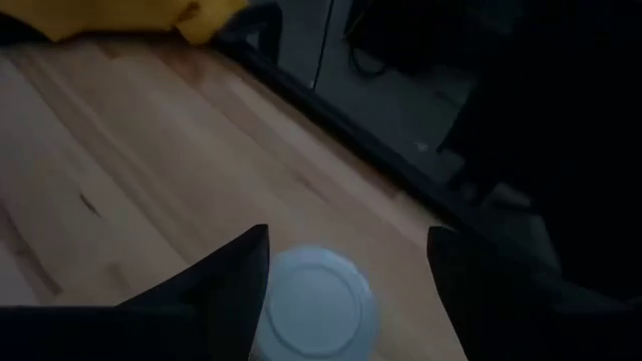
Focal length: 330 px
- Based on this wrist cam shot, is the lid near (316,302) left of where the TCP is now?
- yep
